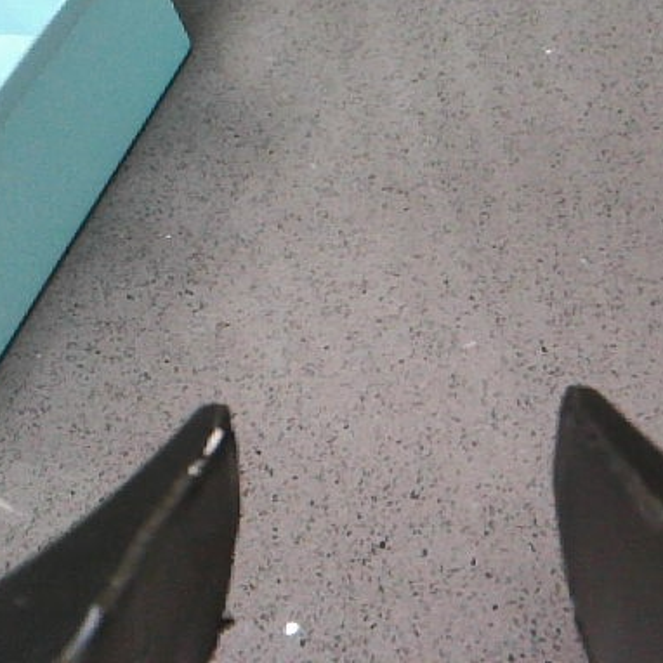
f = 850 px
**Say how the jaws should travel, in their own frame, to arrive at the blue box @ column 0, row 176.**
Left 20.3 cm, down 5.8 cm, forward 31.9 cm

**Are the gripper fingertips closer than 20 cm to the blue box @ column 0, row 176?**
No

